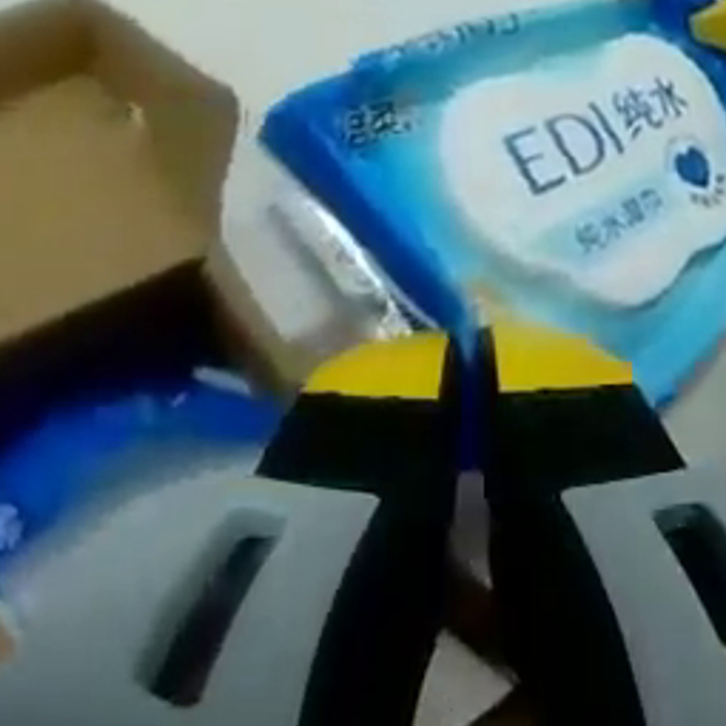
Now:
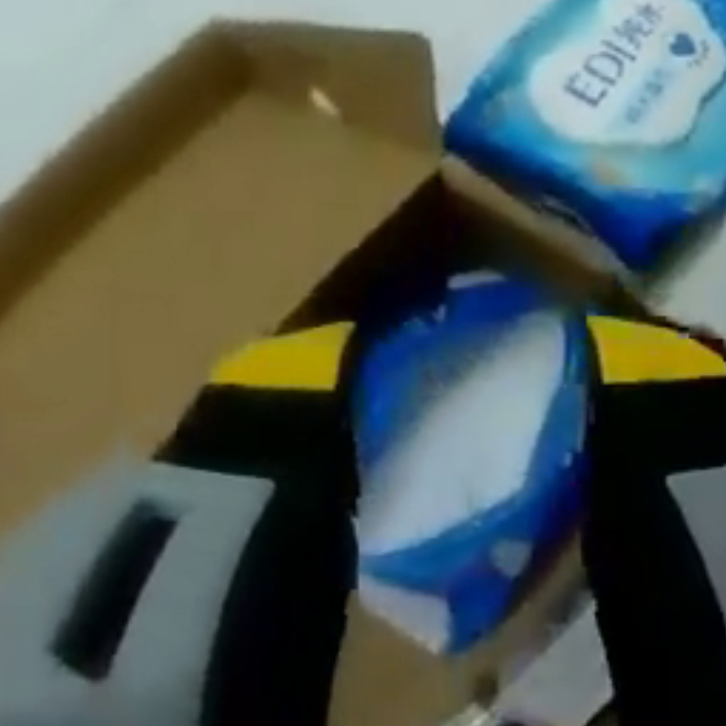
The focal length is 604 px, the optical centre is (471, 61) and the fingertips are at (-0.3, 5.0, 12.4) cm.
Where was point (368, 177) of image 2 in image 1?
[136, 230]
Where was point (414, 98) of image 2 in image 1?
[209, 162]
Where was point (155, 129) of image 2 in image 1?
out of view
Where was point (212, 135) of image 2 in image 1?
[40, 100]
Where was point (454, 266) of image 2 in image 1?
[203, 358]
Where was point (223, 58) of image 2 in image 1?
[69, 28]
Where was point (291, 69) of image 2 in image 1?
[124, 71]
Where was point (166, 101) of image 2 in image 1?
[4, 46]
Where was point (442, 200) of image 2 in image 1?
[197, 292]
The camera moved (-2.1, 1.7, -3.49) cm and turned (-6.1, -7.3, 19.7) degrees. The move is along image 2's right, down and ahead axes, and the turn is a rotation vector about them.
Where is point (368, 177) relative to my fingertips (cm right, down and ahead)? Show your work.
Same point in image 1: (136, 230)
Lens distortion: too large to triangulate
Depth ~ 19.3 cm
Right of the camera = (x - centre x) * depth / focal length = (368 - 471) * 19.3 / 604 = -3.3 cm
Down from the camera = (y - centre y) * depth / focal length = (177 - 61) * 19.3 / 604 = 3.7 cm
Offset = (right, down, depth) - fingertips = (-3.3, 3.7, 19.3) - (-0.3, 5.0, 12.4) = (-3.0, -1.3, 6.9) cm
Is that point where the fingertips would close? no
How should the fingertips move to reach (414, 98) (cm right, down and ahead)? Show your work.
Same point in image 1: (209, 162)
Lens distortion: too large to triangulate
Depth ~ 18.8 cm
Right of the camera = (x - centre x) * depth / focal length = (414 - 471) * 18.8 / 604 = -1.8 cm
Down from the camera = (y - centre y) * depth / focal length = (98 - 61) * 18.8 / 604 = 1.2 cm
Offset = (right, down, depth) - fingertips = (-1.8, 1.2, 18.8) - (-0.3, 5.0, 12.4) = (-1.5, -3.8, 6.4) cm
Is that point where the fingertips would close? no
